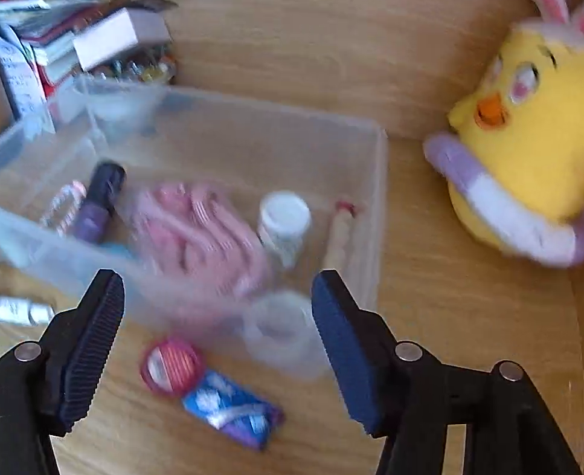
distance from camera to the pink round tin located at column 171, row 365: 19.0 cm.
the small packet located at column 235, row 407 depth: 18.4 cm.
